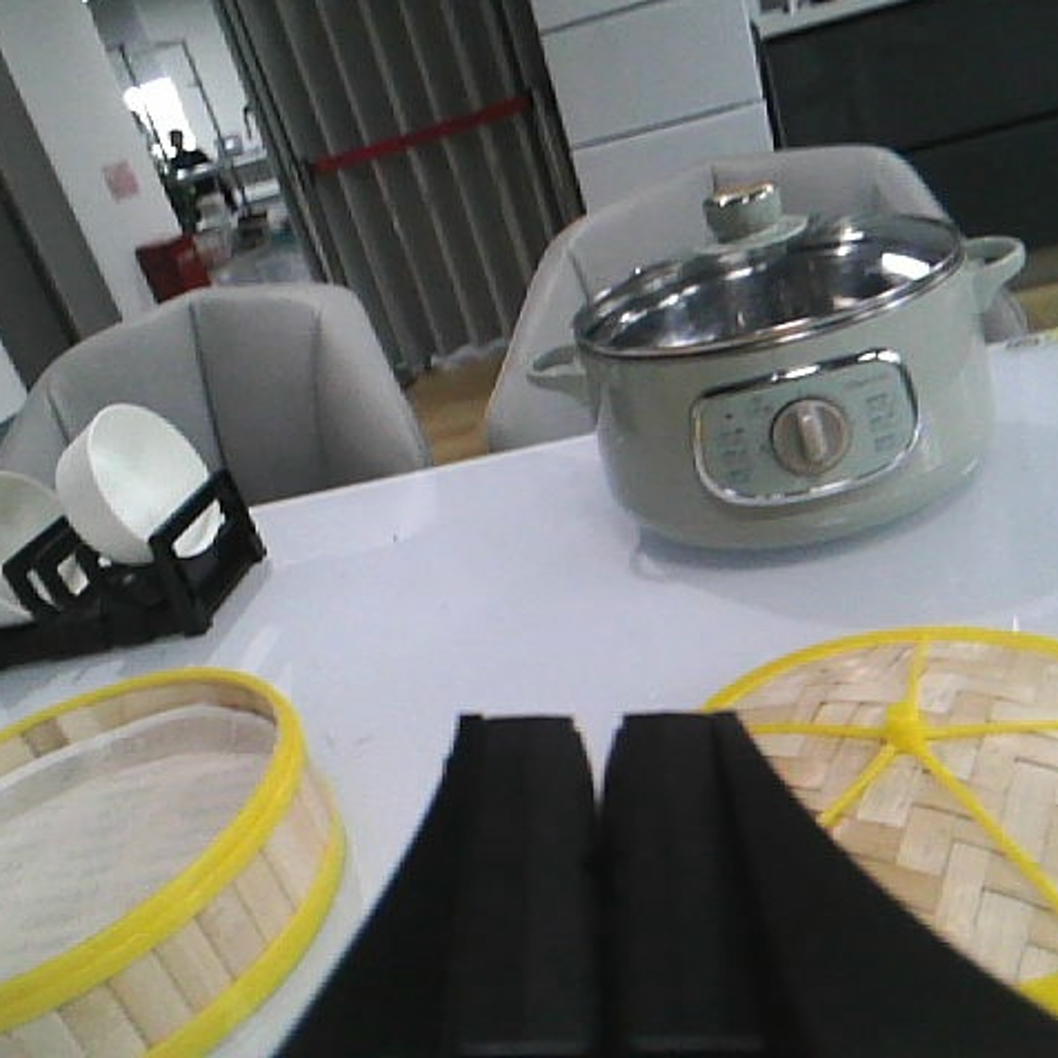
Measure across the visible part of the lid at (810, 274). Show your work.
Real size: about 23.2 cm
Opposite edges: (580, 343), (957, 230)
Size in pixels = sqrt((957 - 580)^2 + (343 - 230)^2) = 394 px
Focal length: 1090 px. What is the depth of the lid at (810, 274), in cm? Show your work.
Depth = focal length * real size / size in pixels = 1090 * 23.2 / 394 = 64.2 cm
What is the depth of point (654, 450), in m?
0.62
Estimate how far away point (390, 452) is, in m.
1.01
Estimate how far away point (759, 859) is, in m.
0.09
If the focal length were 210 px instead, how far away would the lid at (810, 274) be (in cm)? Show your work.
Depth = focal length * real size / size in pixels = 210 * 23.2 / 394 = 12.4 cm
